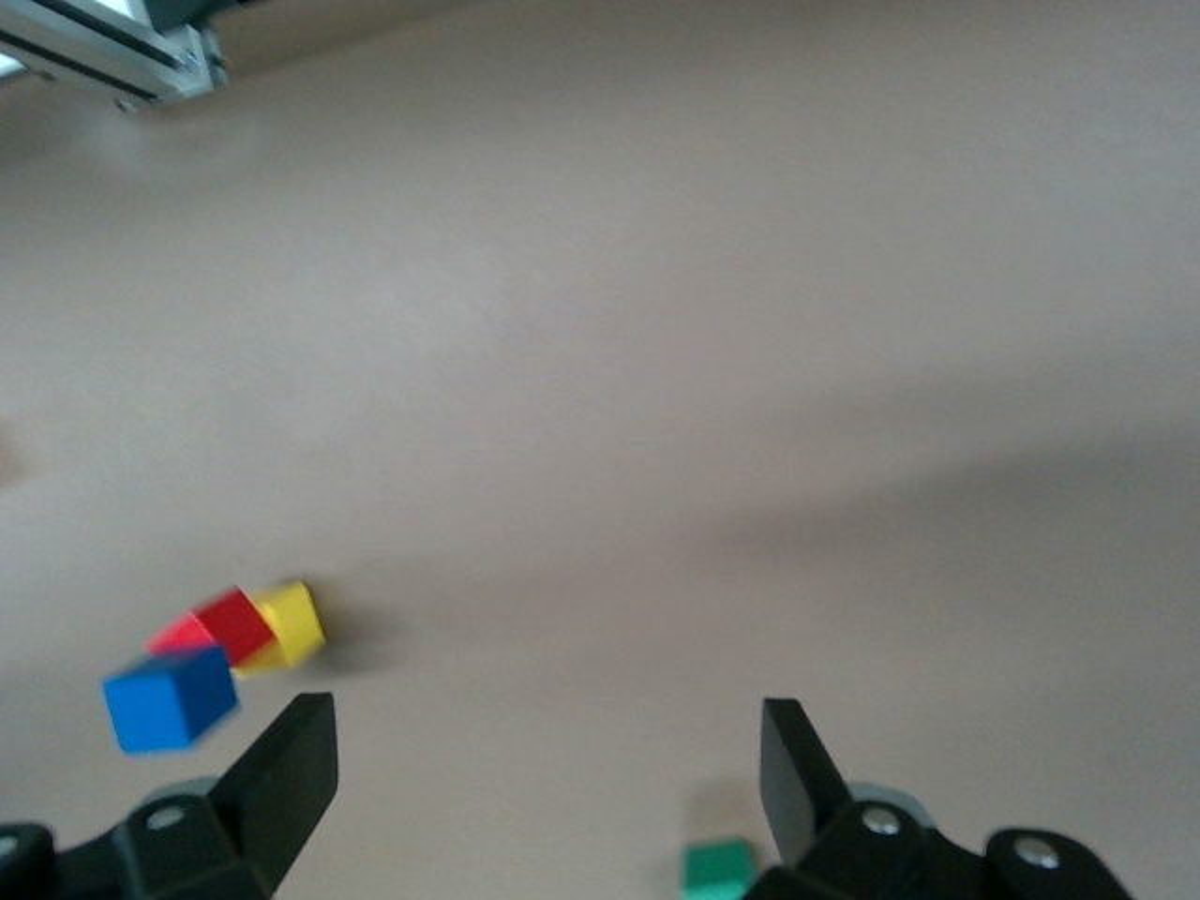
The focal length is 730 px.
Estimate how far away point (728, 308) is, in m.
0.491
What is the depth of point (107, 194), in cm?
53.5
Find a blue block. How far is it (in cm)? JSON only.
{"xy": [169, 698], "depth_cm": 44.2}
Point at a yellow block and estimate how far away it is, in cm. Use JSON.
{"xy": [289, 610], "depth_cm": 54.6}
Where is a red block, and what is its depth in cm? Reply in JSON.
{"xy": [227, 619], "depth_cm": 49.9}
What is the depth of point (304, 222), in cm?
51.9
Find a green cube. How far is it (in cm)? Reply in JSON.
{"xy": [719, 870], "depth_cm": 53.8}
